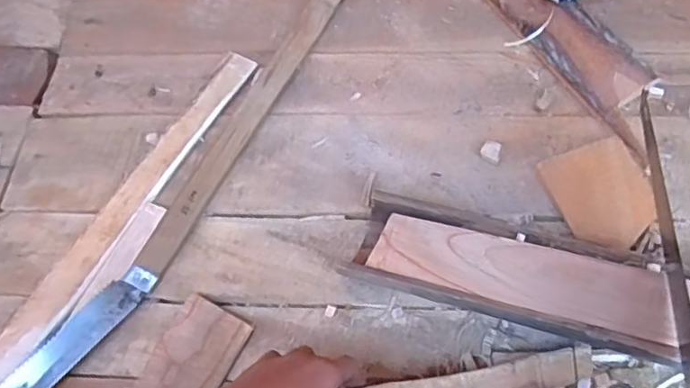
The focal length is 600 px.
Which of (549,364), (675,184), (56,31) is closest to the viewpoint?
(549,364)

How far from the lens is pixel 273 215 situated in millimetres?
654

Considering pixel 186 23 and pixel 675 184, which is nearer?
pixel 675 184

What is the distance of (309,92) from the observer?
70.3cm

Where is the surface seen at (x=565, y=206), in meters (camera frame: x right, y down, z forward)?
(0.221, 0.013, 0.577)

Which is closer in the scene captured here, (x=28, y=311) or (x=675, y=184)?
(x=675, y=184)

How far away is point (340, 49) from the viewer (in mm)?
721

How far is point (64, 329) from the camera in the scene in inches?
24.94

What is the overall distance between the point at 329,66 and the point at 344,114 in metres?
0.069

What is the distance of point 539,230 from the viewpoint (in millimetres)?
542

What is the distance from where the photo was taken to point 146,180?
682 mm

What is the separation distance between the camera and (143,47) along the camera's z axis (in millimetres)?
779

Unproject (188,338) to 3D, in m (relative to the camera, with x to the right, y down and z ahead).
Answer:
(-0.145, 0.137, 0.604)

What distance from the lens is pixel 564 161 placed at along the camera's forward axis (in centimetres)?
59.2

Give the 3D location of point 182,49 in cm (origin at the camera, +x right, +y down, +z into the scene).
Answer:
(-19.6, -17.8, 76.4)

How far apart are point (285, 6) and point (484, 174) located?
0.333 m

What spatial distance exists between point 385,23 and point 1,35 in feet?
1.627

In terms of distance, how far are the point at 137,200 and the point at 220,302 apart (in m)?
0.149

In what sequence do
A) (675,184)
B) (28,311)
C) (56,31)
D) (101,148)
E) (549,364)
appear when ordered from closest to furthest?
(549,364) < (675,184) < (28,311) < (101,148) < (56,31)

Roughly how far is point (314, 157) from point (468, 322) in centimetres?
24.6

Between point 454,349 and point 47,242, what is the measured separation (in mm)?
445

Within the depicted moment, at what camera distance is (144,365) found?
61.0 centimetres
